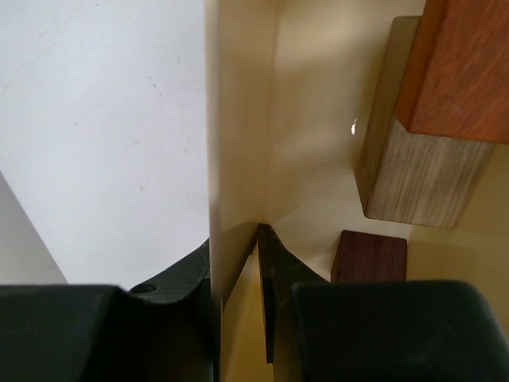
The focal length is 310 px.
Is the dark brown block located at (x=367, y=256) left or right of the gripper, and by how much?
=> 5.8 centimeters to the right
